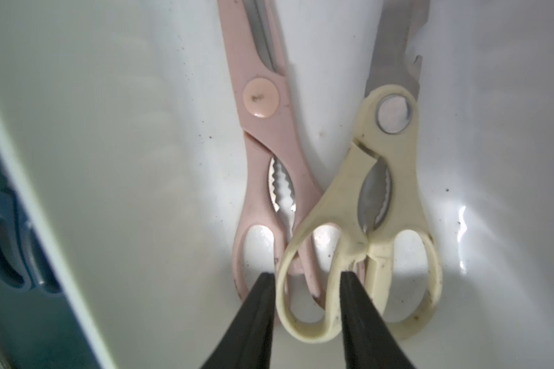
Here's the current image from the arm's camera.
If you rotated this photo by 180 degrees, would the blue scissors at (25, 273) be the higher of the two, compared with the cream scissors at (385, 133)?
yes
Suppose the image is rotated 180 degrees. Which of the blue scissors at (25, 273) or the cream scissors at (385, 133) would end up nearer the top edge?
the blue scissors
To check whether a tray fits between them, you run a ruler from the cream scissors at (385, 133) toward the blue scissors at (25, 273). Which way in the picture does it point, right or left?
left
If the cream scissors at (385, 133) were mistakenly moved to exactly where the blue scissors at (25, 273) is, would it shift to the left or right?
left
